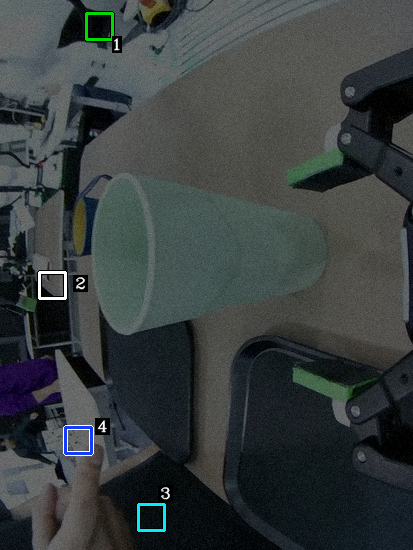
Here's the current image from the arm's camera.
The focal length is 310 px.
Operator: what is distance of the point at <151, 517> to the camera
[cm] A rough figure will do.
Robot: 34 centimetres
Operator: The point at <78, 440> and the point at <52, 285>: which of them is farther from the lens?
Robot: The point at <52, 285>
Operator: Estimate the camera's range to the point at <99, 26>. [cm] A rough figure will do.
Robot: 194 centimetres
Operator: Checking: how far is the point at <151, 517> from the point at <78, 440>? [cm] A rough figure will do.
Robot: 77 centimetres
